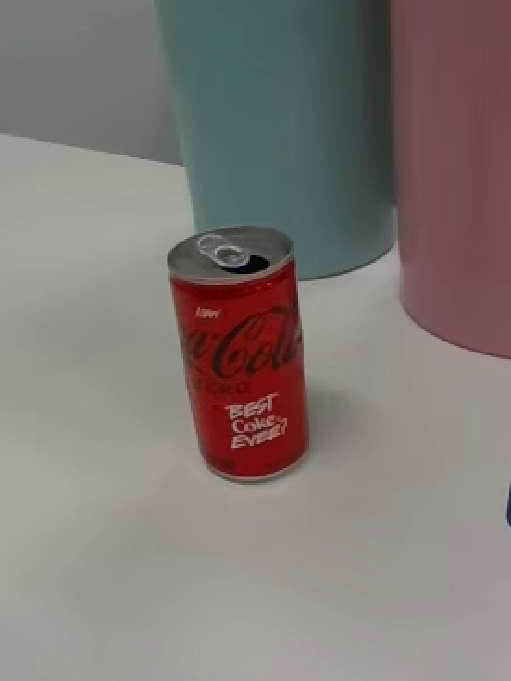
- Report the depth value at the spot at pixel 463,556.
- 284 mm
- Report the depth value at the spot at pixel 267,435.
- 314 mm
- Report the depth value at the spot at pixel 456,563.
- 282 mm
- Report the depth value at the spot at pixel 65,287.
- 517 mm
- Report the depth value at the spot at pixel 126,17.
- 1748 mm
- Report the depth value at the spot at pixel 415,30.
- 340 mm
